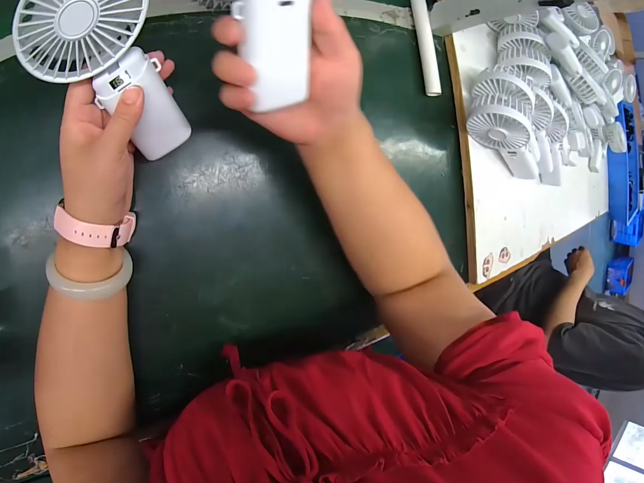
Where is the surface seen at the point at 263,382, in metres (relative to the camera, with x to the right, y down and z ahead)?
(-0.044, 0.100, 0.229)

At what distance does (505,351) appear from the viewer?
21.7 cm

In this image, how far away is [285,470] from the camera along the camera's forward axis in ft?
0.557

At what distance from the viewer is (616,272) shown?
256.8 centimetres

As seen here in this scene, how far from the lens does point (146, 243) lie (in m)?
0.278

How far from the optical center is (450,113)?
1.408 ft

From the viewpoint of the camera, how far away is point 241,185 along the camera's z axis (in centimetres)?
31.5

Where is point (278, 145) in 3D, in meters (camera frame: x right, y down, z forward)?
(-0.044, -0.095, 0.326)

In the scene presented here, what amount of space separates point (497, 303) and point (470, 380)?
63.9 centimetres

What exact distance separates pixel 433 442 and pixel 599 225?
131.50 inches

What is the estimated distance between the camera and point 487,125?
1.240 feet

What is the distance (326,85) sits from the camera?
0.224 meters

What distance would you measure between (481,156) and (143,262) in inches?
17.14

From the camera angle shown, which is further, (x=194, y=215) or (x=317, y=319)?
(x=317, y=319)

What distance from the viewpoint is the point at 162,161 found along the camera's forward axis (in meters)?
0.283

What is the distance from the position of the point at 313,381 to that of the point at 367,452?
6.4cm

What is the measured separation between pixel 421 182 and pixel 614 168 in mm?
826

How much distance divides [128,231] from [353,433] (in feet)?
0.714

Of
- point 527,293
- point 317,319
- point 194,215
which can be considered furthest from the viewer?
point 527,293

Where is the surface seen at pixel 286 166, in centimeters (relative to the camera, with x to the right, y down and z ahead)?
(-3.7, -7.6, 33.9)

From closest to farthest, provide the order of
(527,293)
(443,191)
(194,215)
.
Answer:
1. (194,215)
2. (443,191)
3. (527,293)

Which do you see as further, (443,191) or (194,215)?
(443,191)
